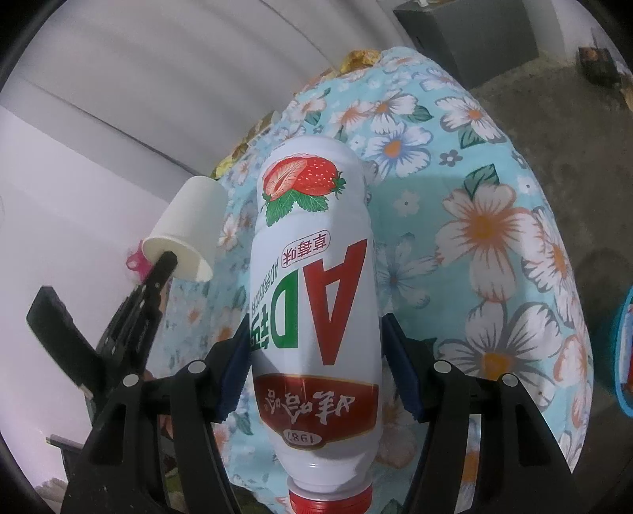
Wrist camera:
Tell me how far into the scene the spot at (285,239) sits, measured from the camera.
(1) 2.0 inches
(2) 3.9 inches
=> (2) 3.9 inches
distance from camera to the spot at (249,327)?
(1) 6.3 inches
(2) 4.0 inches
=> (2) 4.0 inches
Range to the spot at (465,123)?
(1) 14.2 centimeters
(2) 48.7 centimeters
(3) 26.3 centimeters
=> (1) 14.2 centimeters
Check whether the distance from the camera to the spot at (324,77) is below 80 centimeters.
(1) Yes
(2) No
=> (1) Yes
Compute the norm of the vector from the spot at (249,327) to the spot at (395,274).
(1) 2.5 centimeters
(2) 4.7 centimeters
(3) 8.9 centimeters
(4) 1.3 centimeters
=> (3) 8.9 centimeters
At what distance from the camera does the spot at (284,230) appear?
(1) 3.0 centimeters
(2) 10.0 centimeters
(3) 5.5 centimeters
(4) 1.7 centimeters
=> (2) 10.0 centimeters
